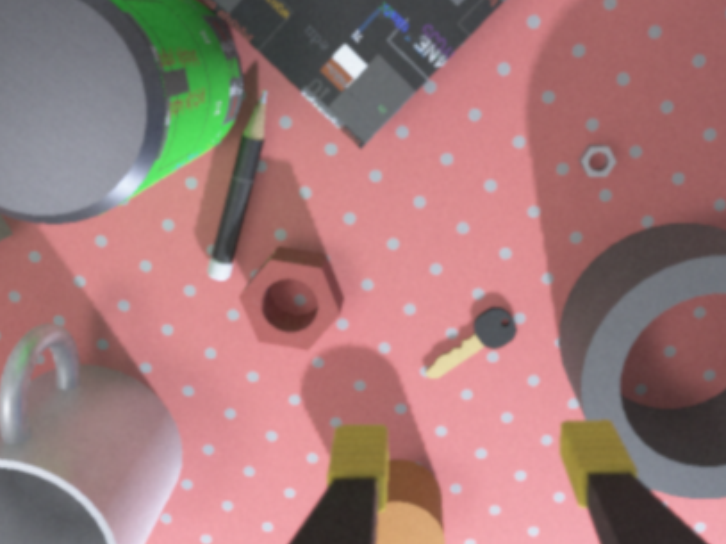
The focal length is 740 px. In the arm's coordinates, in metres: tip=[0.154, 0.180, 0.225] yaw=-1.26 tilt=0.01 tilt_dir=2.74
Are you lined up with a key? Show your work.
Key: pixel (482, 337)
Spot straight below the gripper: (437, 191)
Error right in the picture ≈ 0.020 m
Error up in the picture ≈ -0.068 m
Picture right, in the arm's axes = (cos(yaw), sin(yaw)) = (cos(-1.26), sin(-1.26)) = (0.306, -0.952)
Picture up, in the arm's axes = (-sin(yaw), cos(yaw)) = (0.952, 0.306)
Move = error right × picture right + error up × picture up = 0.020 × (0.306, -0.952) + (-0.068) × (0.952, 0.306) = (-0.059, -0.040) m
New position = tip + move = (0.154, 0.180) + (-0.059, -0.040) = (0.095, 0.140) m
Distance to move = √((-0.059)² + (-0.040)²) = 0.071 m
Lined up (within 0.02 m)? 0.071 ≥ 0.02, so no
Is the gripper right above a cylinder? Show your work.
Cylinder: pixel (409, 525)
Spot straight below the gripper: (437, 191)
Error right in the picture ≈ -0.016 m
Error up in the picture ≈ -0.144 m
Picture right, in the arm's axes = (cos(yaw), sin(yaw)) = (cos(-1.26), sin(-1.26)) = (0.306, -0.952)
Picture up, in the arm's axes = (-sin(yaw), cos(yaw)) = (0.952, 0.306)
Move = error right × picture right + error up × picture up = -0.016 × (0.306, -0.952) + (-0.144) × (0.952, 0.306) = (-0.142, -0.029) m
New position = tip + move = (0.154, 0.180) + (-0.142, -0.029) = (0.012, 0.151) m
Distance to move = √((-0.142)² + (-0.029)²) = 0.145 m
Lined up (within 0.02 m)? 0.145 ≥ 0.02, so no
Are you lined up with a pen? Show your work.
Pen: pixel (238, 195)
Spot straight below the gripper: (437, 191)
Error right in the picture ≈ -0.086 m
Error up in the picture ≈ 0.003 m
Picture right, in the arm's axes = (cos(yaw), sin(yaw)) = (cos(-1.26), sin(-1.26)) = (0.306, -0.952)
Picture up, in the arm's axes = (-sin(yaw), cos(yaw)) = (0.952, 0.306)
Move = error right × picture right + error up × picture up = -0.086 × (0.306, -0.952) + 0.003 × (0.952, 0.306) = (-0.023, 0.083) m
New position = tip + move = (0.154, 0.180) + (-0.023, 0.083) = (0.131, 0.263) m
Distance to move = √((-0.023)² + 0.083²) = 0.086 m
Lined up (within 0.02 m)? 0.086 ≥ 0.02, so no
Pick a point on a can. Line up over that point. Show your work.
Can: pixel (70, 90)
Spot straight below the gripper: (437, 191)
Error right in the picture ≈ -0.107 m
Error up in the picture ≈ 0.057 m
Picture right, in the arm's axes = (cos(yaw), sin(yaw)) = (cos(-1.26), sin(-1.26)) = (0.306, -0.952)
Picture up, in the arm's axes = (-sin(yaw), cos(yaw)) = (0.952, 0.306)
Move = error right × picture right + error up × picture up = -0.107 × (0.306, -0.952) + 0.057 × (0.952, 0.306) = (0.022, 0.119) m
New position = tip + move = (0.154, 0.180) + (0.022, 0.119) = (0.176, 0.299) m
Distance to move = √(0.022² + 0.119²) = 0.121 m
Lined up to begin with (within 0.02 m)? 0.121 ≥ 0.02, so no
